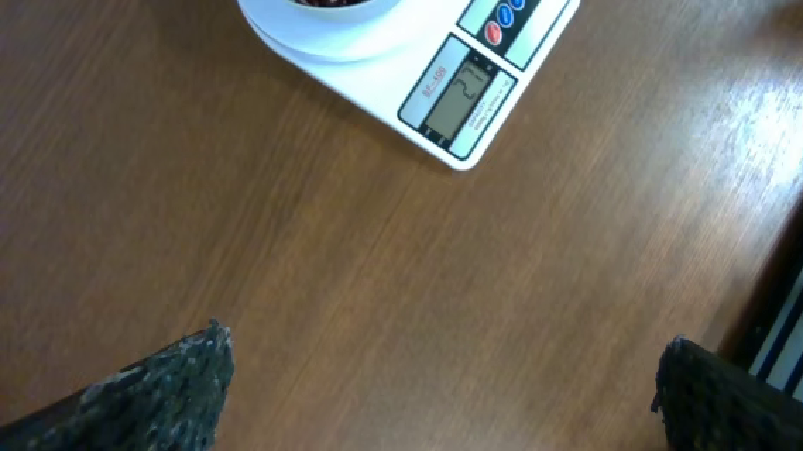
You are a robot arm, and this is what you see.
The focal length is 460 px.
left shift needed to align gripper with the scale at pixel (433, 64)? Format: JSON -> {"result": true}
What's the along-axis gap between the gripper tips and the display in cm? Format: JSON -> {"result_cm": 24}
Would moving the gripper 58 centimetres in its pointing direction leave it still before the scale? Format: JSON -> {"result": false}
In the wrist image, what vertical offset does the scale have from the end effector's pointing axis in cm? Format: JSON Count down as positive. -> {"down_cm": -2}
